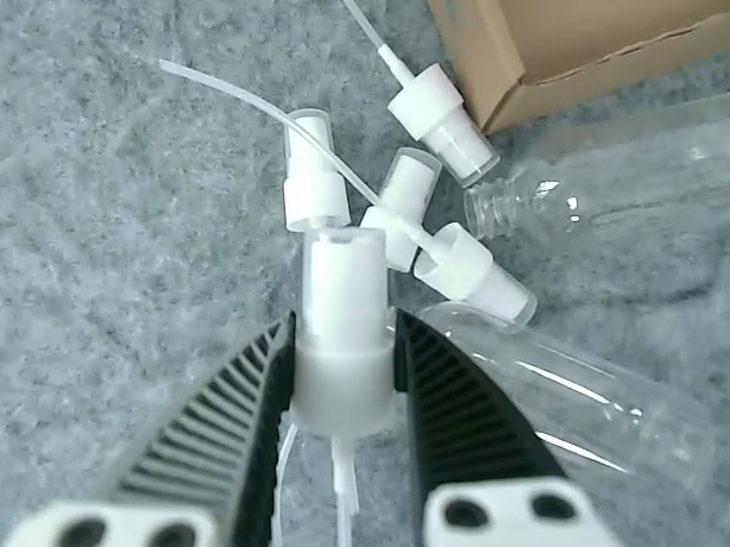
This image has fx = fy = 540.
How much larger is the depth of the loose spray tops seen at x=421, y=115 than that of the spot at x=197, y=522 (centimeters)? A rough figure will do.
around 10 cm

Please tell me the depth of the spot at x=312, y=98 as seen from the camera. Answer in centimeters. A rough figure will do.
around 19 cm

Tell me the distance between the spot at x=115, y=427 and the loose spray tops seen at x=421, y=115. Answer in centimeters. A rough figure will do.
around 15 cm

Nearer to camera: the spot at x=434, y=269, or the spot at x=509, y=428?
the spot at x=509, y=428

